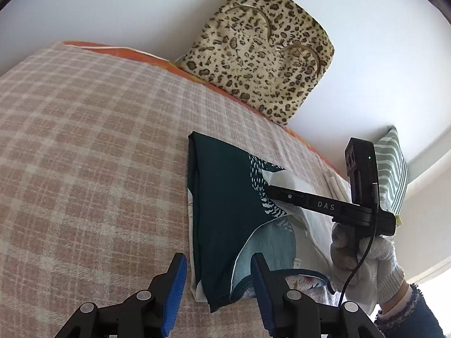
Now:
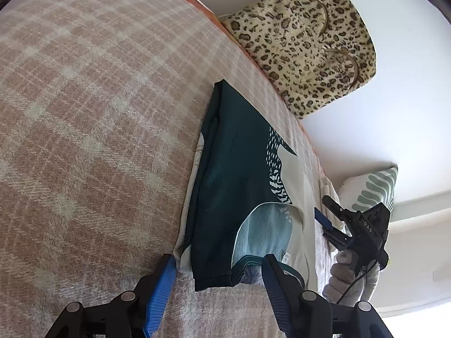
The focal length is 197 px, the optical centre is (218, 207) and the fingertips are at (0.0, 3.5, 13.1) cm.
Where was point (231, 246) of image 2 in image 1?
[230, 272]
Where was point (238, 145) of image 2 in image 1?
[222, 186]
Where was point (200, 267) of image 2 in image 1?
[209, 294]
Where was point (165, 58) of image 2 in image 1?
[139, 134]
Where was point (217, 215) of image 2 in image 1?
[216, 251]
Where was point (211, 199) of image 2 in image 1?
[209, 240]
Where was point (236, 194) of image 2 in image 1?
[230, 229]
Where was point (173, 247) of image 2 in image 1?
[190, 285]
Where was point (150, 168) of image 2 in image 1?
[155, 232]
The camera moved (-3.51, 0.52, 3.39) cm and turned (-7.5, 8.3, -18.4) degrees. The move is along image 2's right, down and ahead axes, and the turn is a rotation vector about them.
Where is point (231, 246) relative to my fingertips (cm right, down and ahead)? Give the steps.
Match in image 1: (230, 272)
Lens distortion: small
Without the rotation = (230, 272) rotated by (7.5, -8.3, 18.4) degrees = (185, 241)
Parallax in x = 185 - 231 = -46 px
Pixels from centre = 185 - 218 = -33 px
Depth = (focal length * move right - pixels from centre * move ahead) / parallax = (197 * (-3.51) - (-33) * 3.39) / (-46) = (-691.47 - (-111.87)) / (-46) = -579.6 / (-46) = 12.6 cm
Right of the camera = (x - centre x) * depth / focal length = (231 - 218) * 12.6 / 197 = 0.8 cm
Down from the camera = (y - centre y) * depth / focal length = (246 - 207) * 12.6 / 197 = 2.5 cm
From the fingertips = (right, down, depth) - fingertips = (0.8, 2.5, 12.6) - (0.0, 3.5, 13.1) = (0.8, -1.0, -0.5) cm
Would the fingertips close on that exact spot? maybe
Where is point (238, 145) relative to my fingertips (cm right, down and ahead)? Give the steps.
Match in image 1: (222, 186)
Lens distortion: small
Without the rotation = (222, 186) rotated by (7.5, -8.3, 18.4) degrees = (204, 157)
Parallax in x = 204 - 238 = -34 px
Pixels from centre = 204 - 218 = -14 px
Depth = (focal length * move right - pixels from centre * move ahead) / parallax = (197 * (-3.51) - (-14) * 3.39) / (-34) = (-691.47 - (-47.46)) / (-34) = -644.01 / (-34) = 18.9 cm
Right of the camera: about 1.9 cm
Down from the camera: about -6.2 cm
From the fingertips = (right, down, depth) - fingertips = (1.9, -6.2, 18.9) - (0.0, 3.5, 13.1) = (1.9, -9.7, 5.8) cm
Would the fingertips close on that exact spot? no
